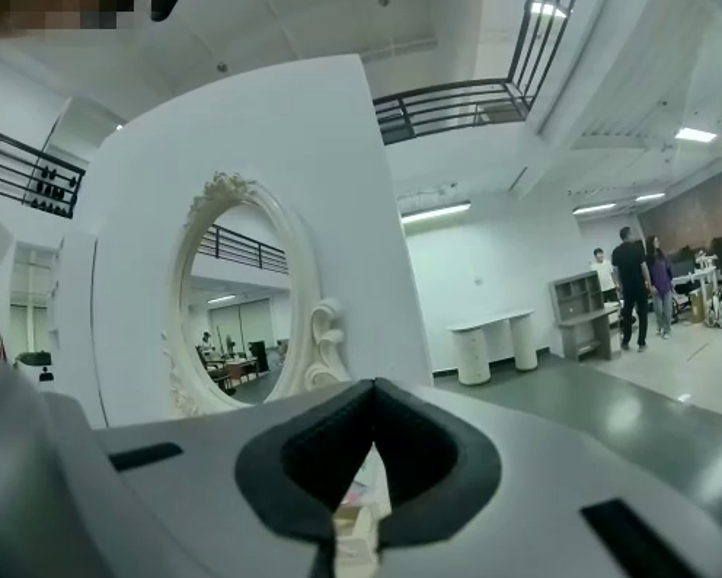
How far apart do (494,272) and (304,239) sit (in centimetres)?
308.7

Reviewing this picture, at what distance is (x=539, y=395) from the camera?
5.559 feet

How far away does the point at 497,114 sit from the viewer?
1.915 m

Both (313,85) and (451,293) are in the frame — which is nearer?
(313,85)

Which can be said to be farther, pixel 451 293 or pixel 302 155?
pixel 451 293

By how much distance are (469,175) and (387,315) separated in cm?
263.0

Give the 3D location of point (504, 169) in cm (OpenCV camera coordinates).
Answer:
(175.2, -145.7, 215.4)

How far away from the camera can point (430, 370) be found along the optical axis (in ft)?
1.395

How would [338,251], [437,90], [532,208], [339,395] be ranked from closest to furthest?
[339,395] < [338,251] < [437,90] < [532,208]

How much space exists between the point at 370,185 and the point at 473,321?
2885 millimetres

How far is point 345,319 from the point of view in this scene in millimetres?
460

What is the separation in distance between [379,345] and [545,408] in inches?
81.78

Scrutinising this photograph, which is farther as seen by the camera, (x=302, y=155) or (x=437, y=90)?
(x=437, y=90)

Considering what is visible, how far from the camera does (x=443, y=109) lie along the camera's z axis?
204.7 cm

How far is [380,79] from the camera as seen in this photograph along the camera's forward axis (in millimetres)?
3172

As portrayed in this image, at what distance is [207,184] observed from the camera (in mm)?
538

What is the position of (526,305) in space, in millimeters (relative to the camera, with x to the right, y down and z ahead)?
(2357, 261, 2672)

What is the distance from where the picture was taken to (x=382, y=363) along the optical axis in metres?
0.441

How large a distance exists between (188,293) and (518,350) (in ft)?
10.718

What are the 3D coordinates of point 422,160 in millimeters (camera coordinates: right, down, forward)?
(670, -1410, 2129)

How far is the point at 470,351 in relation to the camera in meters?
2.522

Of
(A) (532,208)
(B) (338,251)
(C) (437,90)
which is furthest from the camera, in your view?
(A) (532,208)

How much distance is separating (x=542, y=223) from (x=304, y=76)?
364.4cm
